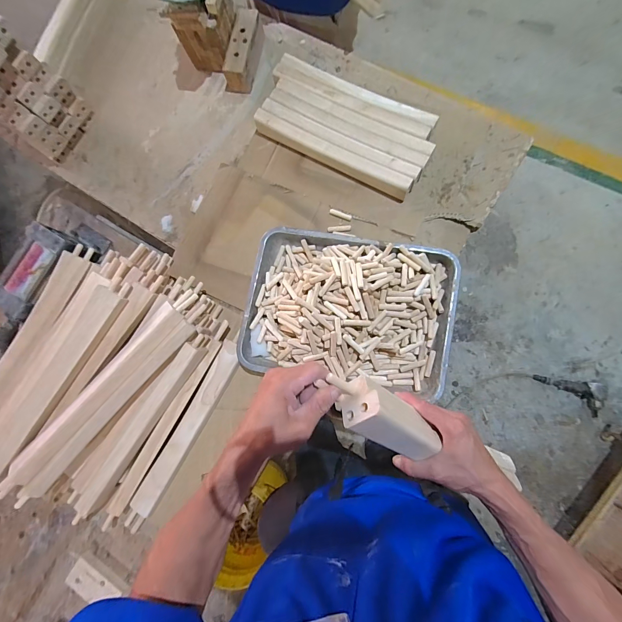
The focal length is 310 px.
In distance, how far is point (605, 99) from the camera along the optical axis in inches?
51.91

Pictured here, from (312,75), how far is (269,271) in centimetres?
43.9

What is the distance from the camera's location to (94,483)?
22.31 inches

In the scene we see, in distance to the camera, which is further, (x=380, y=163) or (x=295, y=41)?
(x=295, y=41)

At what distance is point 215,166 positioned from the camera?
72.8 centimetres

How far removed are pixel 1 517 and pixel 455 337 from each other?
1.490 metres

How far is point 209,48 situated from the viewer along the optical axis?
69.1 centimetres

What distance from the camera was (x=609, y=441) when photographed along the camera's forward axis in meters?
1.189

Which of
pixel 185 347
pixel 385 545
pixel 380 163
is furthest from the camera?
pixel 380 163

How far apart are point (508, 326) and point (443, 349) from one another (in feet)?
3.123

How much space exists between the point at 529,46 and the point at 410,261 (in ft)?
4.915

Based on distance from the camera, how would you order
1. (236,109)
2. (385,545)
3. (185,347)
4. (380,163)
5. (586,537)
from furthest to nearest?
1. (586,537)
2. (236,109)
3. (380,163)
4. (185,347)
5. (385,545)

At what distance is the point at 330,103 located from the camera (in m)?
0.665

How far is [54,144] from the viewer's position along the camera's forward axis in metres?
0.728

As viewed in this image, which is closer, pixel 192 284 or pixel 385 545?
pixel 385 545

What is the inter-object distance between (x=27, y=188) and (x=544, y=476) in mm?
2916

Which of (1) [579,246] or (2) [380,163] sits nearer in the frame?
(2) [380,163]

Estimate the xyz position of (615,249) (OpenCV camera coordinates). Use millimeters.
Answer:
(1238, -251, 1277)

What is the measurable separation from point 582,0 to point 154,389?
2268 mm

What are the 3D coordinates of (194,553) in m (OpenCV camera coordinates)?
(-0.122, 0.253, 0.326)

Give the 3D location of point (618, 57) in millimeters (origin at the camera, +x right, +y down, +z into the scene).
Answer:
(1311, -1079, 1344)

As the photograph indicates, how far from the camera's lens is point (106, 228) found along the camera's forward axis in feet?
2.458

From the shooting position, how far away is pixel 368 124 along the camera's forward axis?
651 mm
